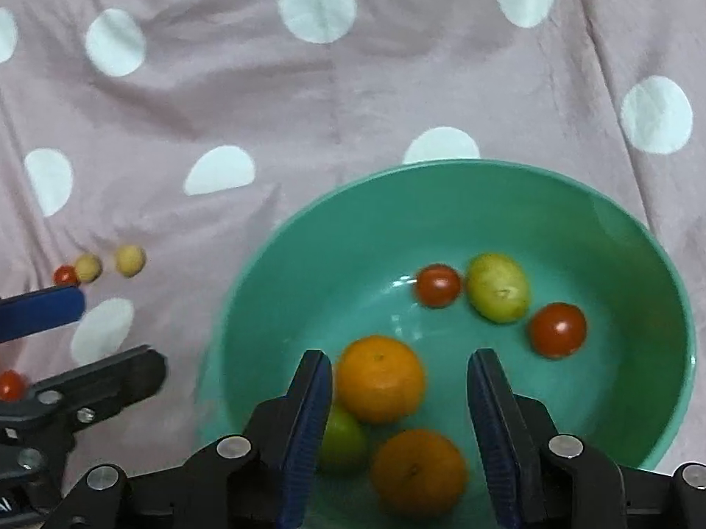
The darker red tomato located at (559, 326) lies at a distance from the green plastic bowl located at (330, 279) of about 13.4 cm.
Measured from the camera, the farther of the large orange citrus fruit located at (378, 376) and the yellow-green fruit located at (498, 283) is the yellow-green fruit.
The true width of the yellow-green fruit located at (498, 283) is 3.7 cm.
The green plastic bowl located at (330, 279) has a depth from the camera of 26.6 cm.
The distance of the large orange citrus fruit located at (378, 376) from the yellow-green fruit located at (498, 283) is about 8.7 cm.
